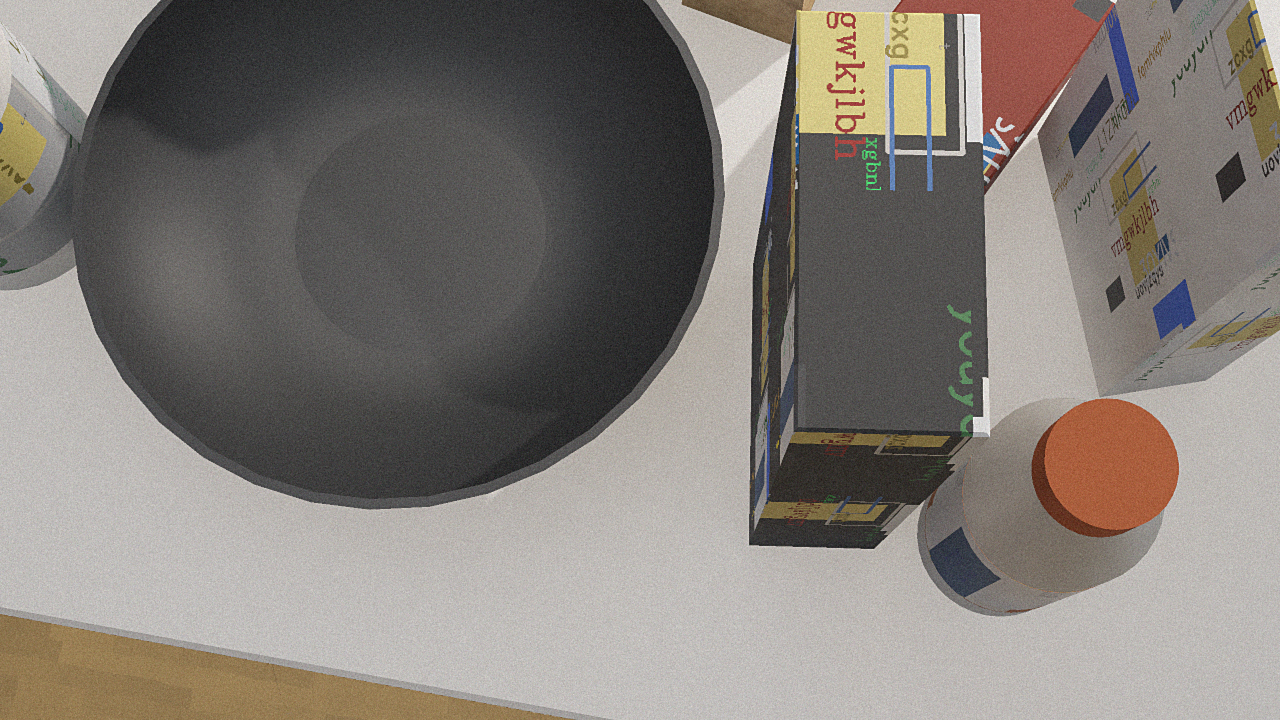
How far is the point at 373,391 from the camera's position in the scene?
47.3 cm

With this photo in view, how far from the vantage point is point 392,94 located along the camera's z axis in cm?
49.9

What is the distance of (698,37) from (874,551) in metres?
0.179

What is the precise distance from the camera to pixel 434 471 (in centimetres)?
44.3

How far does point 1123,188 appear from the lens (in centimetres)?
42.4

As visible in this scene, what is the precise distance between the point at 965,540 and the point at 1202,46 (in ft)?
0.446

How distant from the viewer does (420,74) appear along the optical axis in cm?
49.9

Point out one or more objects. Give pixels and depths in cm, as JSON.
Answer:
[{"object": "box", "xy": [869, 279], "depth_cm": 30.3}]

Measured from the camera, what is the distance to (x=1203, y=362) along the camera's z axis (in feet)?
1.459

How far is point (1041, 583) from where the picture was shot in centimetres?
37.7

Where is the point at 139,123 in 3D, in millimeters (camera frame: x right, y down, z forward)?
(-153, -72, 467)

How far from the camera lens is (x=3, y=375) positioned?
1.586 feet

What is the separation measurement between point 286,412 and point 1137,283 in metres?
0.251

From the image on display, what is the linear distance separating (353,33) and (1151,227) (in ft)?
0.836

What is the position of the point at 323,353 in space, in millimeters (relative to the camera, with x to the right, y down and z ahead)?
(-99, -2, 478)

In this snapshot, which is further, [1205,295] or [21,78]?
[21,78]

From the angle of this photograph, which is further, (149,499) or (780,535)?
(149,499)

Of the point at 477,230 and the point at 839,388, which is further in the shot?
the point at 477,230
